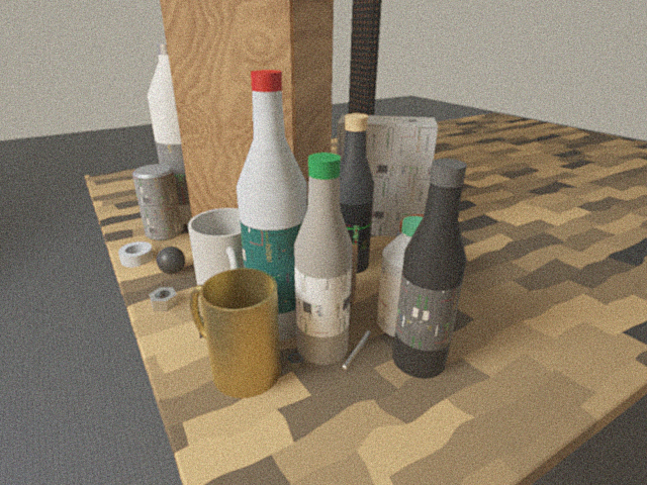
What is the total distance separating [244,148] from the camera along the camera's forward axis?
1.834 feet

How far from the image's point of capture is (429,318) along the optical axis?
16.47 inches

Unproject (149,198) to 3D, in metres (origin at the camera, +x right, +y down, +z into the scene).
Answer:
(-0.292, -0.073, 0.689)

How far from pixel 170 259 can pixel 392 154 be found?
0.386 metres

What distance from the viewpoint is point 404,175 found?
2.289 feet

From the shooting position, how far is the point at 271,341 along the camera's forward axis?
415 mm

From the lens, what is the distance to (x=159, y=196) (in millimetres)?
691

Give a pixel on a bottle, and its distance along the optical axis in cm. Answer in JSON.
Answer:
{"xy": [357, 188], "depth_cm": 57.7}

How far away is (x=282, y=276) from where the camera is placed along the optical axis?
1.525 feet

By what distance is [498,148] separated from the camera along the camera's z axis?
1.286 metres

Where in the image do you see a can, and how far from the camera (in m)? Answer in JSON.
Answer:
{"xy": [158, 201], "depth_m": 0.694}

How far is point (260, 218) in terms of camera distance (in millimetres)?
431

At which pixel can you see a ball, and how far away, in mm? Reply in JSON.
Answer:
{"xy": [171, 260], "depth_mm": 610}

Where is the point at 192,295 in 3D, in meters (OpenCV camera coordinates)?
(-0.142, 0.057, 0.446)

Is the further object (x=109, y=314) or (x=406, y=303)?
(x=109, y=314)

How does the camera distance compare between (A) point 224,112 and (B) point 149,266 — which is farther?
(B) point 149,266

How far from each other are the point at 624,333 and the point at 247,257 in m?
0.471

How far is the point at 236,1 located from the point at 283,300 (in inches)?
13.77

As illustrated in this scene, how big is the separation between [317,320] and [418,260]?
12.4 centimetres

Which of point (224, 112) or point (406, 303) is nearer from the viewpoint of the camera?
point (406, 303)
